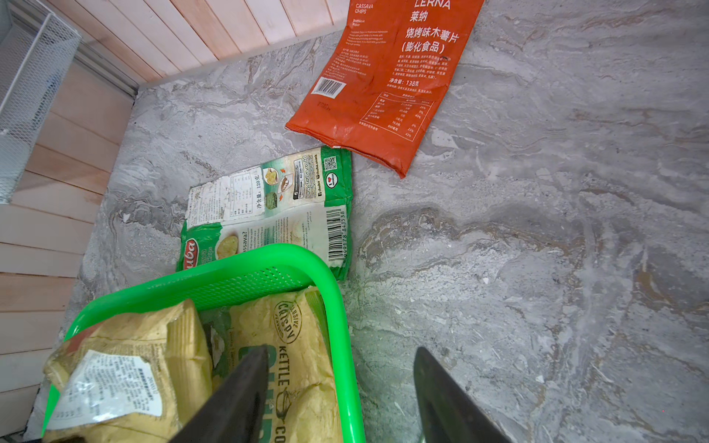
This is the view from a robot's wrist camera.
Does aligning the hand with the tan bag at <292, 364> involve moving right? nope
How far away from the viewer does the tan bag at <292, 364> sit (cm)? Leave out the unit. 25.9
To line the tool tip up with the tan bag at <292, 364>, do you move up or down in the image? down
